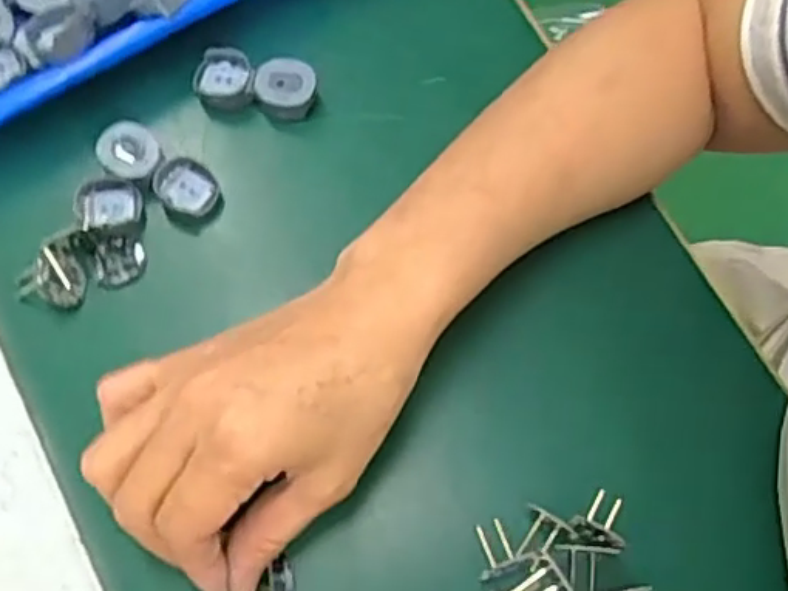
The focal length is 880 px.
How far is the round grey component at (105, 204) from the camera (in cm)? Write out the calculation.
Opposite edges: (74, 204), (144, 204)
Physical size ~ 3.2 cm
Apparent size = 144 - 74 = 70 px
Depth = focal length * physical size / apparent size = 880 * 3.2 / 70 = 40.2 cm
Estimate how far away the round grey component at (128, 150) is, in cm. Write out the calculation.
Opposite edges: (94, 150), (162, 150)
Physical size ~ 3.1 cm
Apparent size = 162 - 94 = 68 px
Depth = focal length * physical size / apparent size = 880 * 3.1 / 68 = 40.1 cm
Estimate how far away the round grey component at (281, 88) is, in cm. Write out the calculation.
Opposite edges: (252, 88), (317, 88)
Physical size ~ 3.1 cm
Apparent size = 317 - 252 = 65 px
Depth = focal length * physical size / apparent size = 880 * 3.1 / 65 = 42.0 cm
